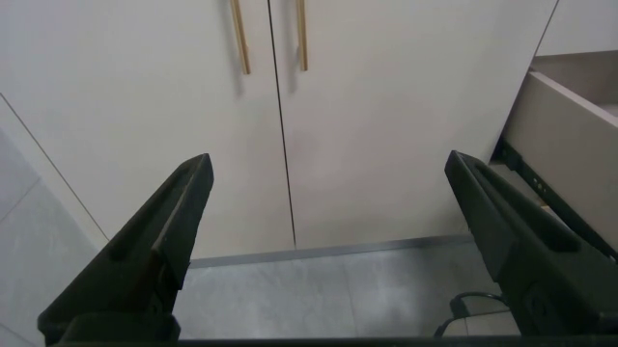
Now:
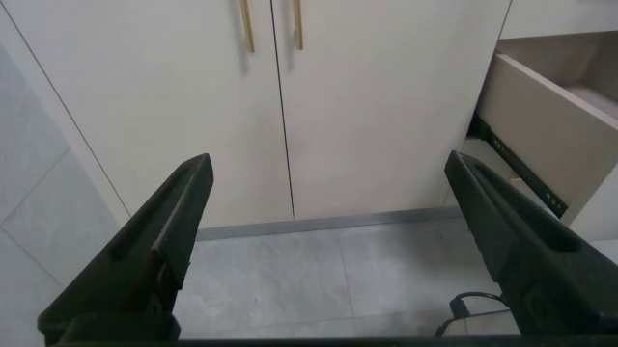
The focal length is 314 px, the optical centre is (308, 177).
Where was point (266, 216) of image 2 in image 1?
[264, 246]
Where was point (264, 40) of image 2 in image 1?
[261, 58]
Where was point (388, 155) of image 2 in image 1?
[402, 182]
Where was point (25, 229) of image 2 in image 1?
out of view
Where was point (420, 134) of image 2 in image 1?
[438, 160]
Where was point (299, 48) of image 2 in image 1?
[303, 69]
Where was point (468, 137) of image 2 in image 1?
[491, 162]
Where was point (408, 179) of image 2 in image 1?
[423, 206]
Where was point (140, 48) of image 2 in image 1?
[115, 69]
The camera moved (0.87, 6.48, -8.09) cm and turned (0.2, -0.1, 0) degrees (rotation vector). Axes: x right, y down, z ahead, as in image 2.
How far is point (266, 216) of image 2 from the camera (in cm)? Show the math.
Match in image 1: (264, 246)
Lens distortion: small
Corrected for the turn = (264, 246) rotated by (-0.2, 0.1, 0) degrees = (265, 247)
Shift in y = 247 - 216 = 31 px
Pixels from centre = 247 - 177 = 70 px
Depth = (focal length * move down - pixels from centre * move ahead) / shift = (314 * 6.48 - 70 * (-8.09)) / 31 = (2034.72 - (-566.3)) / 31 = 2601.02 / 31 = 83.9 cm
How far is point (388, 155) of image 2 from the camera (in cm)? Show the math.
Match in image 1: (402, 182)
Lens distortion: small
Corrected for the turn = (402, 182) rotated by (-0.2, 0.1, 0) degrees = (403, 183)
Shift in y = 183 - 155 = 28 px
Pixels from centre = 183 - 177 = 6 px
Depth = (focal length * move down - pixels from centre * move ahead) / shift = (314 * 6.48 - 6 * (-8.09)) / 28 = (2034.72 - (-48.54)) / 28 = 2083.26 / 28 = 74.4 cm
